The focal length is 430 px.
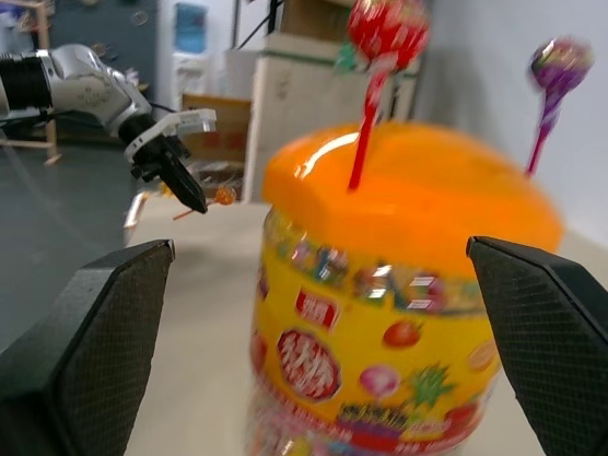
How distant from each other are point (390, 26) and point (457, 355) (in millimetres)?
135

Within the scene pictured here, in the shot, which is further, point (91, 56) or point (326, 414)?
point (91, 56)

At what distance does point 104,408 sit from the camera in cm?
6.6

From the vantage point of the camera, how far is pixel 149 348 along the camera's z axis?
8.6 cm

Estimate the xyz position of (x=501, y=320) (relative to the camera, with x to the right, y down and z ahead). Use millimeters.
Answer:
(41, 19, 89)

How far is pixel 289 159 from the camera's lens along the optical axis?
0.208m

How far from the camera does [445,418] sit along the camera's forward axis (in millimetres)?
201

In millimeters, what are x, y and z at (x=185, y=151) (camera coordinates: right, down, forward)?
(-140, -91, 508)

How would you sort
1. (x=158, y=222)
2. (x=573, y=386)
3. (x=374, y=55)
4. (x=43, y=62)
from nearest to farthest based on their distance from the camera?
(x=573, y=386) < (x=374, y=55) < (x=43, y=62) < (x=158, y=222)

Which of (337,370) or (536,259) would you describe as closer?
(536,259)

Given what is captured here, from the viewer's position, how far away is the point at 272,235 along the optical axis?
0.213 metres

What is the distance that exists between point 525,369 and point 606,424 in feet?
0.066

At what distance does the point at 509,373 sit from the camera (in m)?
0.086

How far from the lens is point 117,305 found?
0.072 meters

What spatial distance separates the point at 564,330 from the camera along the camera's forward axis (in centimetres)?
6.8

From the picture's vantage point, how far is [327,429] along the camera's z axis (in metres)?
0.213

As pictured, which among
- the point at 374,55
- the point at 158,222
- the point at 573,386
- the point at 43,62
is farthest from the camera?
the point at 158,222

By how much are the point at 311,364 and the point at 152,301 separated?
0.128m

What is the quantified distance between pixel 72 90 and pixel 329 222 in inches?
14.86

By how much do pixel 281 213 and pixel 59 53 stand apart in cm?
37.0

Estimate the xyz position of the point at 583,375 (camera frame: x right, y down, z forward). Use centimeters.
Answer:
(4.2, 2.2, 6.3)

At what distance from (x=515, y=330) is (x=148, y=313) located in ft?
0.237
